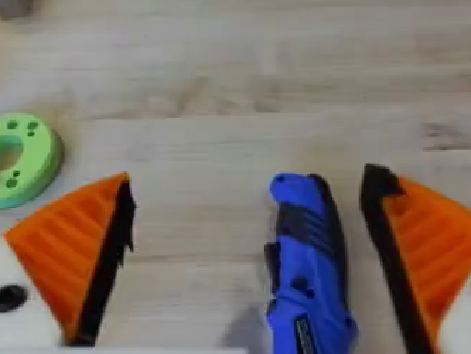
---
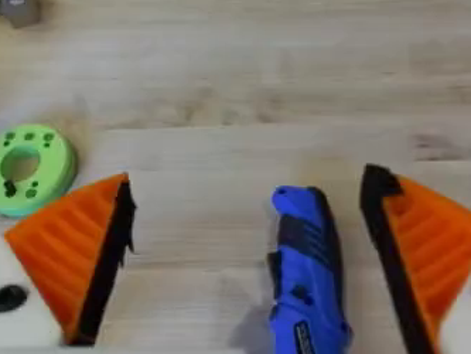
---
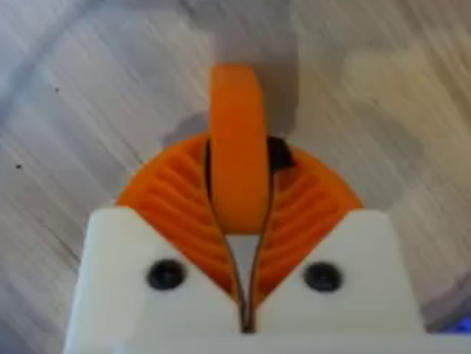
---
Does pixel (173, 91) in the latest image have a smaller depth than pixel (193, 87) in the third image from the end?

Yes.

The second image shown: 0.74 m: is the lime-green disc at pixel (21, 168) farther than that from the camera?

No.

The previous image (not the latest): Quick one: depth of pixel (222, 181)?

0.463 m.

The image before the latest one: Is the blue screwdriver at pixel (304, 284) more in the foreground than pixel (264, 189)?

Yes.

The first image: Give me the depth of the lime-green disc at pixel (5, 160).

0.455 m.

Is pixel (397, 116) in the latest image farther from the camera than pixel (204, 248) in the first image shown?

No.

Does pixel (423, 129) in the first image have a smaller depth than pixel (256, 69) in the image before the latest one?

Yes.

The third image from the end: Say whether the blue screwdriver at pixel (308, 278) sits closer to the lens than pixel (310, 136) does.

Yes.

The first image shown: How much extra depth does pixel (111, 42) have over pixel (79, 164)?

0.071 m.

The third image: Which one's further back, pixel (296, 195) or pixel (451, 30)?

Pixel (451, 30).

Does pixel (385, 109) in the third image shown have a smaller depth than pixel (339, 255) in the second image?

Yes.

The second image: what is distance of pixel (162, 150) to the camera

0.484 m.

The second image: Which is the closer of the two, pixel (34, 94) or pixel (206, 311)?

Pixel (206, 311).

